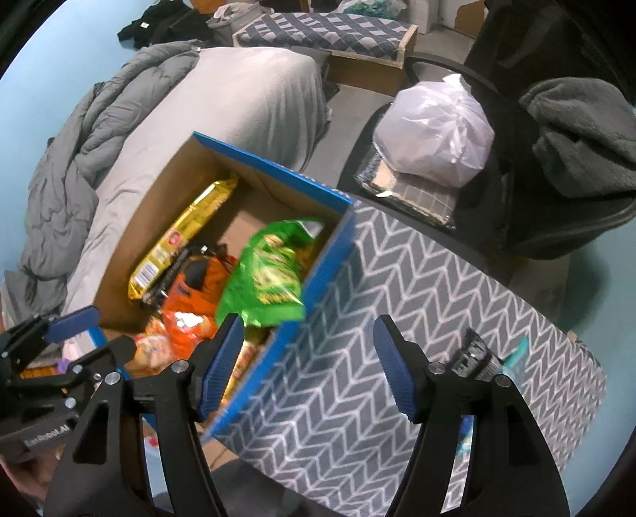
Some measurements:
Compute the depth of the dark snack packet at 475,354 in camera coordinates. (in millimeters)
~210 mm
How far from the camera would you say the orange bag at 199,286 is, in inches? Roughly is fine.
~8 in
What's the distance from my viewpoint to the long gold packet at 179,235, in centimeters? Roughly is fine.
~28 cm
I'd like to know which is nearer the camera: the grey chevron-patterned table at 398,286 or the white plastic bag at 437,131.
The grey chevron-patterned table
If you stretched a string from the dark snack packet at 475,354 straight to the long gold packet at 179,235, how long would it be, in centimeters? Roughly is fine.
~38 cm
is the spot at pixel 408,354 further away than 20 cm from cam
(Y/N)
N
